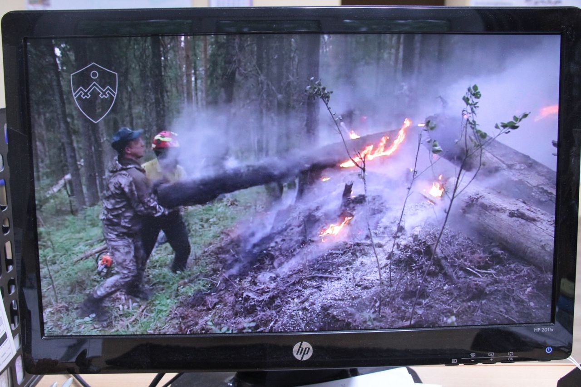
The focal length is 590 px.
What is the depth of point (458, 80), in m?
0.479
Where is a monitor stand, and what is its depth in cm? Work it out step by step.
Position in the image: (274, 377)
Opposite edges: (171, 384), (415, 374)
Apparent span = √((415 − 171)² + (384 − 374)²) = 244 px
Real span ≈ 23.2 cm
Depth = focal length × real span / apparent span = 590 × 23.2 / 244 = 56.1 cm
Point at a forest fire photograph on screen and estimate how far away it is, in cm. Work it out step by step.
Position in the image: (294, 180)
Opposite edges: (38, 184), (555, 176)
Apparent span = √((555 − 38)² + (184 − 176)²) = 517 px
Real span ≈ 42.5 cm
Depth = focal length × real span / apparent span = 590 × 42.5 / 517 = 48.5 cm
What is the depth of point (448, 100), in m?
0.481
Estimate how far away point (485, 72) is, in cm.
48.0
